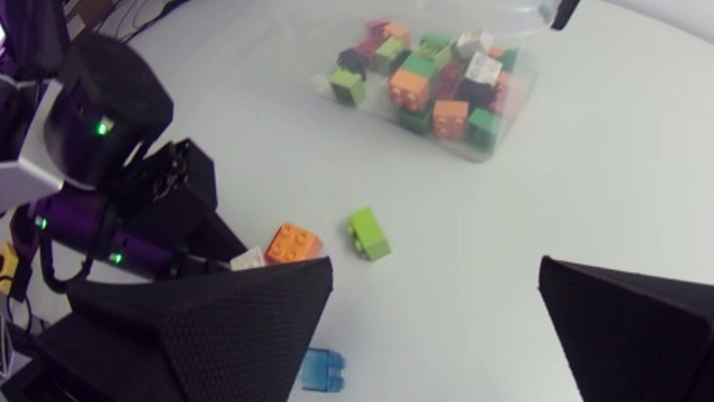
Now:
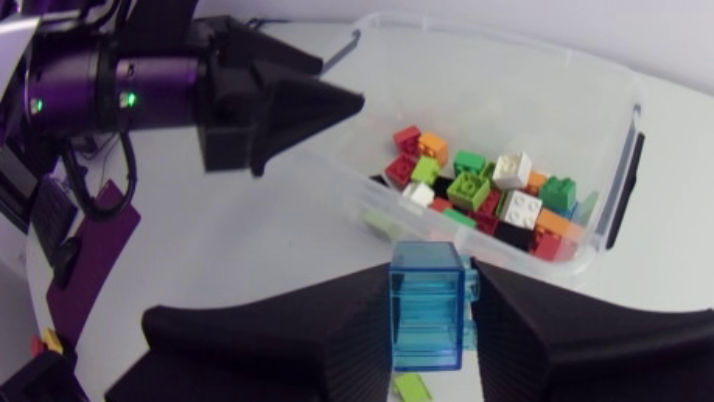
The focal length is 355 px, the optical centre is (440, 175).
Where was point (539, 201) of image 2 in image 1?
[499, 64]
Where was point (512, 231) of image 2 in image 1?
[473, 88]
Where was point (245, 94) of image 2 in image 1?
moved
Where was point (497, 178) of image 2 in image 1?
[459, 46]
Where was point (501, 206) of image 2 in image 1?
[463, 71]
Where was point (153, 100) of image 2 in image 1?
moved
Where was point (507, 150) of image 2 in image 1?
[469, 29]
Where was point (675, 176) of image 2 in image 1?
[632, 74]
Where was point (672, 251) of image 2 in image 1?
[633, 128]
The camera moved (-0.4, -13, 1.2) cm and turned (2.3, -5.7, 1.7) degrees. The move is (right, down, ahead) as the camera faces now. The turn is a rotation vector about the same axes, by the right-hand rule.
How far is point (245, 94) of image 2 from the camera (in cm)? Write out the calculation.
Same point in image 1: it moved, so can't triangulate
Estimated depth ≈ 13.9 cm
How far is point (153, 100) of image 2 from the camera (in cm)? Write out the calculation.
Same point in image 1: it moved, so can't triangulate
Estimated depth ≈ 13.0 cm
